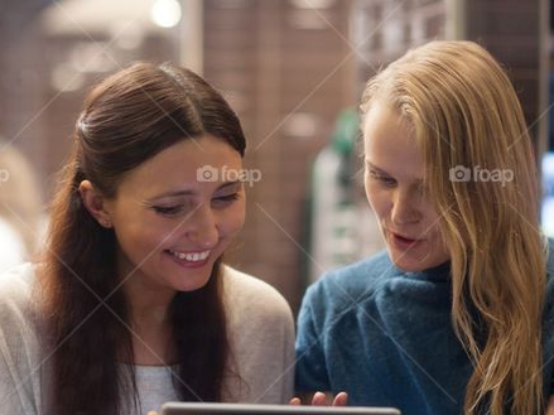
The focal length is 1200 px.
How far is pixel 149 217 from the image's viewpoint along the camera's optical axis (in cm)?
182

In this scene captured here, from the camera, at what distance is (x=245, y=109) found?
4343mm

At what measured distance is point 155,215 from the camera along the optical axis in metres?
1.82

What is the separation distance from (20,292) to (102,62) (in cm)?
284

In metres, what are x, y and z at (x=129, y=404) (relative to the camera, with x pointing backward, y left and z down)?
(-1.83, 0.23, 0.30)

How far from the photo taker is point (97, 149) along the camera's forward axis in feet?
6.03

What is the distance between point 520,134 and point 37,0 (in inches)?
123

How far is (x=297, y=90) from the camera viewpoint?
15.3ft

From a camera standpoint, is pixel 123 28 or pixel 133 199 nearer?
pixel 133 199

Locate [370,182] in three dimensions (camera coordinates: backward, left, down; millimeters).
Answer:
(-1872, -144, -39)

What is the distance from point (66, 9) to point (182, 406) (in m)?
3.55

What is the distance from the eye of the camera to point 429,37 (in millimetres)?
2820

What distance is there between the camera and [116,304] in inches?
73.6

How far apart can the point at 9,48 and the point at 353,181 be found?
159 cm

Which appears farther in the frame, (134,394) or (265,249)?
(265,249)

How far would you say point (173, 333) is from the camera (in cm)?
189

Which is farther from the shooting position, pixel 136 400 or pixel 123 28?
pixel 123 28

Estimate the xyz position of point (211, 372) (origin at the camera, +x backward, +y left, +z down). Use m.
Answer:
(-1.86, 0.10, 0.26)

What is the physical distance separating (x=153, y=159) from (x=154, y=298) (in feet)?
0.77

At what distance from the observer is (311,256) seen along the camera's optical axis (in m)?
3.99

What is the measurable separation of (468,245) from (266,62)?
115 inches
